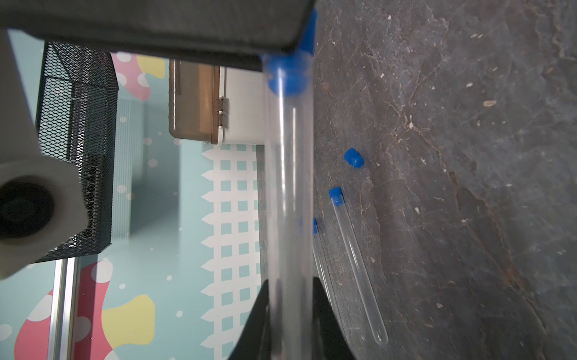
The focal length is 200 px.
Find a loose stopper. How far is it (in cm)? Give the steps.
Pixel: (353, 158)
Edge pixels: (346, 151), (362, 166)
Size in the image = sqrt((362 - 346)^2 + (166 - 151)^2) = 22 px
Actual size: about 2.5 cm
Depth = focal length * actual size / size in the image = 200 * 2.5 / 22 = 22.7 cm
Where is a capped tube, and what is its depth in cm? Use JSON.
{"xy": [356, 265], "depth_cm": 24.1}
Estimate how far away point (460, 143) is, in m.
0.149
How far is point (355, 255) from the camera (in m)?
0.242
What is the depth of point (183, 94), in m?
0.369
